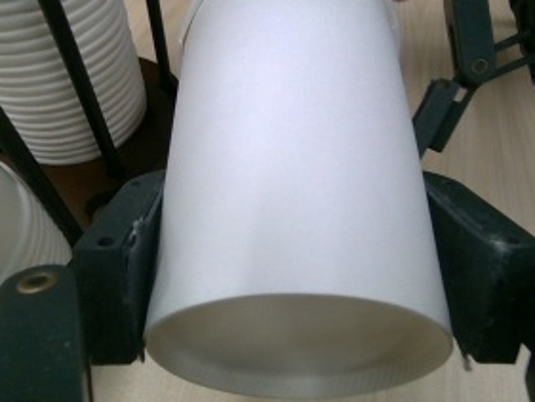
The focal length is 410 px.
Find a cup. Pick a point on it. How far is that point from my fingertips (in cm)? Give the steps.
Where the fingertips would meet: pixel (287, 197), depth ≈ 11.2 cm
Cup: pixel (294, 164), depth ≈ 6.5 cm
Forward = object depth − fingertip depth = 6.5 − 11.2 = -4.7 cm
Right of the fingertips ≈ -0.4 cm
Down from the fingertips ≈ -0.8 cm
Distance = √(forward² + right² + down²) = √((-4.7)² + (-0.4)² + (-0.8)²) = 4.8 cm
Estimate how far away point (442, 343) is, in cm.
6.3
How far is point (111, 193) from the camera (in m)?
0.196
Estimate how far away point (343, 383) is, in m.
0.082
